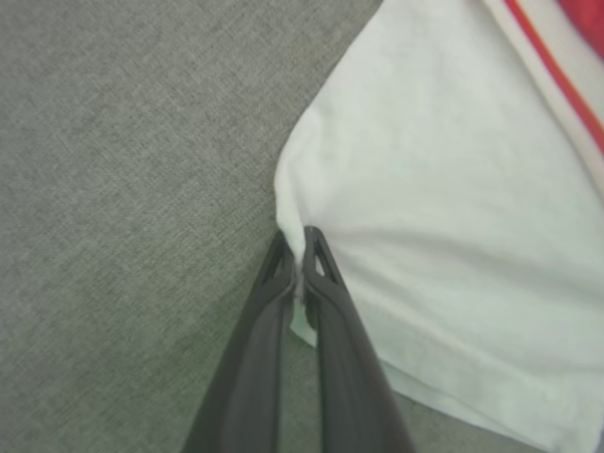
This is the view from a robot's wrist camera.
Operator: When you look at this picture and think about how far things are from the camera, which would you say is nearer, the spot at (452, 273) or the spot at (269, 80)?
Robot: The spot at (269, 80)
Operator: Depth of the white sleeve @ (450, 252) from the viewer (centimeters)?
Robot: 11.0 cm
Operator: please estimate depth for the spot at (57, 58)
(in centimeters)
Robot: 9.0 cm
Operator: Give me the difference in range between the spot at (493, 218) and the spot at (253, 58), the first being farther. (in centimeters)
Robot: 2.1 cm
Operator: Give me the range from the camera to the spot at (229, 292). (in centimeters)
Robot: 9.2 cm
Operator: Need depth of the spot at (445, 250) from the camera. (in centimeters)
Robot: 11.0 cm
